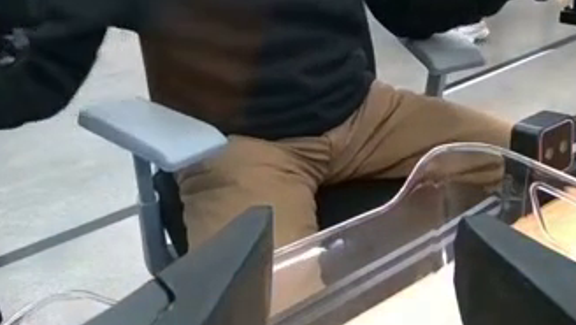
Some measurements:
d(the surface at <464, 278>, the surface at <536, 23>): 407 centimetres
d(the surface at <494, 69>, the surface at <399, 290>): 291 centimetres
d(the surface at <55, 259>, the surface at <532, 157>): 150 centimetres
the surface at <536, 23> depth value: 370 centimetres
larger camera distance the surface at <494, 69> or the surface at <55, 259>: the surface at <494, 69>
the surface at <536, 134> z distance from camera: 42 centimetres
